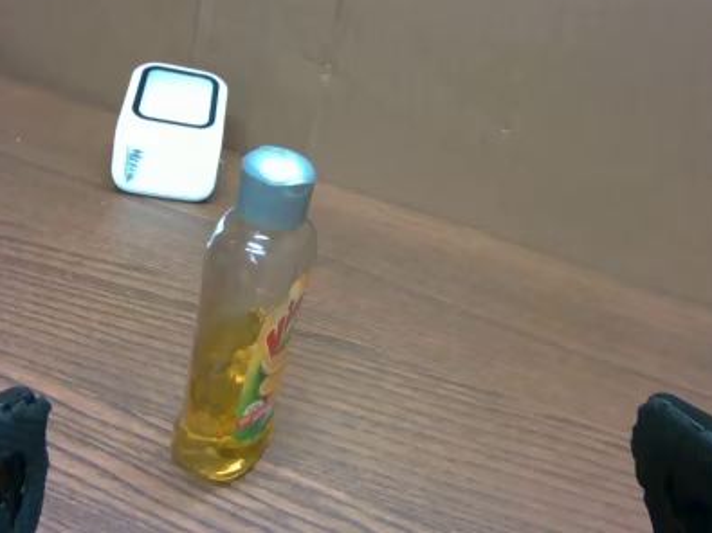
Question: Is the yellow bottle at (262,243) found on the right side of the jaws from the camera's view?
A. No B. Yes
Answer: A

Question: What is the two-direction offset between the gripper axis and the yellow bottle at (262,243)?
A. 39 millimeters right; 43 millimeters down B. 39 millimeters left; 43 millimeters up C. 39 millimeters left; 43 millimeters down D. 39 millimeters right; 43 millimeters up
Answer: C

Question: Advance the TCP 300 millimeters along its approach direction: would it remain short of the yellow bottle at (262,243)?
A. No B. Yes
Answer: A

